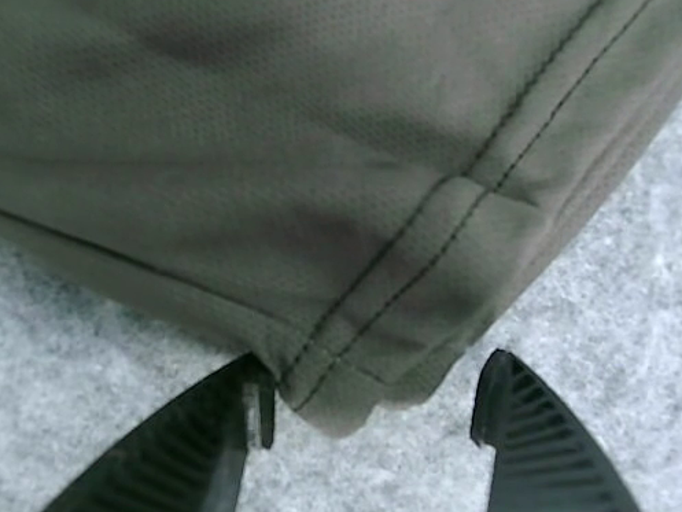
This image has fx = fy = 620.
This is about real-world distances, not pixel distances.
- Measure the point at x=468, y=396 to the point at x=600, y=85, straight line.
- Straight-line distance, the point at x=468, y=396 to the point at x=600, y=85: 65 millimeters.
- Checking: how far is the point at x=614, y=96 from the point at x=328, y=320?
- Straight-line distance, the point at x=614, y=96 to the point at x=328, y=320: 65 millimeters.
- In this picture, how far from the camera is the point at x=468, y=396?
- Along the camera's viewing axis, the point at x=468, y=396 is 131 millimeters out.
